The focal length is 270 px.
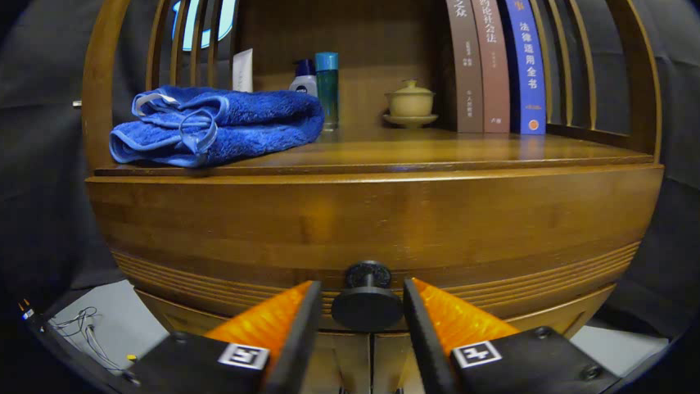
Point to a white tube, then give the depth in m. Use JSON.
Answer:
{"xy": [242, 70], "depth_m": 0.379}

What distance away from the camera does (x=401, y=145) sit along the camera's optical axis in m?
0.216

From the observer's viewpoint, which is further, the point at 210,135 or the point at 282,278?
the point at 282,278

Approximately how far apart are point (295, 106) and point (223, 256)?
0.557 ft

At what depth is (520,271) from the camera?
0.491 feet

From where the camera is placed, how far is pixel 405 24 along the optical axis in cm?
38.6

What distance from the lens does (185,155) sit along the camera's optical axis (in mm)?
161

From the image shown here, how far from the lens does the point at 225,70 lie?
1.285ft

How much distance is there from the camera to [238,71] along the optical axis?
38.3 centimetres

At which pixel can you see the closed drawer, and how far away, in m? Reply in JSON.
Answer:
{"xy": [373, 228], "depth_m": 0.145}

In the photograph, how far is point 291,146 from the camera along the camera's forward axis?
0.232m

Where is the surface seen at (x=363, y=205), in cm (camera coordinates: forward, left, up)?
(14.2, -0.7, -0.5)

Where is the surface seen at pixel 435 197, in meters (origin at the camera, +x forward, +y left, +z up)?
(0.135, -0.044, -0.001)

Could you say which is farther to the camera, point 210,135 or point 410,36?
point 410,36

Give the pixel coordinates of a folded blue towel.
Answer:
[214,125]

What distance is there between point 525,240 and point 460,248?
0.147 ft

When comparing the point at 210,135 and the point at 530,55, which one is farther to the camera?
the point at 530,55

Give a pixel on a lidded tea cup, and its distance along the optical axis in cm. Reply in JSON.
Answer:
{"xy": [411, 103], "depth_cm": 36.1}

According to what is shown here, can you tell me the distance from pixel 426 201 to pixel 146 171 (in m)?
0.201

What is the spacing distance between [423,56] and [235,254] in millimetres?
462

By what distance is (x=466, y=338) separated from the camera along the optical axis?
3.22 inches

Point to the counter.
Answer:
(456, 154)
